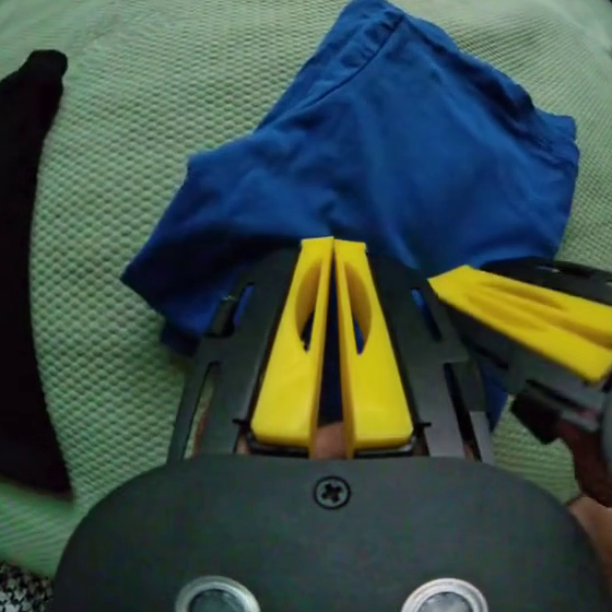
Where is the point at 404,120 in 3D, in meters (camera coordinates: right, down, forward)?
(0.070, -0.132, 0.186)

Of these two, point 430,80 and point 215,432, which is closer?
point 215,432

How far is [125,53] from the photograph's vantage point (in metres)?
0.174

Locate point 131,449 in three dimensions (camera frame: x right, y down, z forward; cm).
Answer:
(-11.3, 9.5, 17.1)

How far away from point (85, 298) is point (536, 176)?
1.129 feet

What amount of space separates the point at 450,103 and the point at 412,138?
0.182 ft

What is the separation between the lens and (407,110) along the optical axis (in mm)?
187

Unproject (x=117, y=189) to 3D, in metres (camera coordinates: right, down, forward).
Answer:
(-0.124, -0.070, 0.168)

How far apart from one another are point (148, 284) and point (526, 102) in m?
0.332

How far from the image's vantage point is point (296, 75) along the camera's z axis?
0.183 meters

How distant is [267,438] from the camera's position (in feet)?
0.221

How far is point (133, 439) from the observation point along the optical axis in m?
0.171

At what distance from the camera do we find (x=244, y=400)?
7.3cm

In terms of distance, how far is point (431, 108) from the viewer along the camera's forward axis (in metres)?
0.187

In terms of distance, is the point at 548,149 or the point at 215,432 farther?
the point at 548,149

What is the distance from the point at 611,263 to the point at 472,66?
237 millimetres

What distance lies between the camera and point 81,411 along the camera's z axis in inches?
6.61

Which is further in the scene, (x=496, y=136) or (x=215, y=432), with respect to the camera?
(x=496, y=136)

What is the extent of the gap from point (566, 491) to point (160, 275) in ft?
1.235

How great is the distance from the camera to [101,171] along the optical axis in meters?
0.168

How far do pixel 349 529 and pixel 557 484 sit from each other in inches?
11.19
